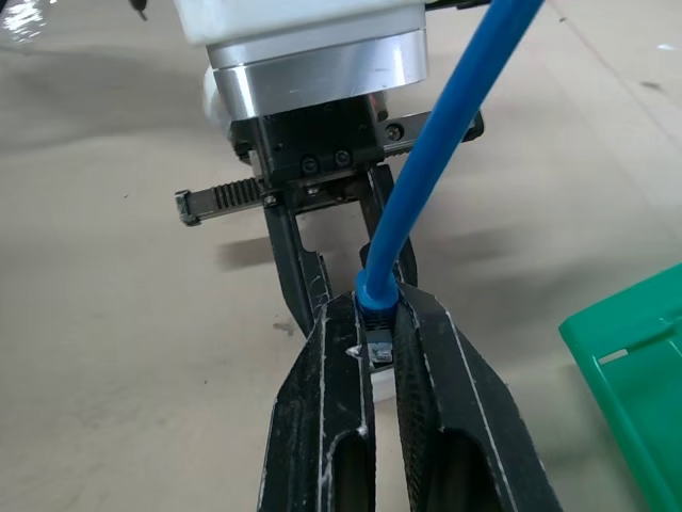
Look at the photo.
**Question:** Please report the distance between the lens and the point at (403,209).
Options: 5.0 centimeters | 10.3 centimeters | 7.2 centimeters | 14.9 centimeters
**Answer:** 7.2 centimeters

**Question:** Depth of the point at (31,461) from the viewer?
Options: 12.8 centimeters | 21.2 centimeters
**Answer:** 12.8 centimeters

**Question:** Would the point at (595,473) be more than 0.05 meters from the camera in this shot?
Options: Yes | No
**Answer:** Yes

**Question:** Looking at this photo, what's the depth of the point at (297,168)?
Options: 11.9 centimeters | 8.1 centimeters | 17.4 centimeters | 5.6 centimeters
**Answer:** 11.9 centimeters

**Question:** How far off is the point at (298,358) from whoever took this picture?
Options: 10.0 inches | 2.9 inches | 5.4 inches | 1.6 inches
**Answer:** 2.9 inches

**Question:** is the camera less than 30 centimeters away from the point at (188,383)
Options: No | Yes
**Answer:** Yes

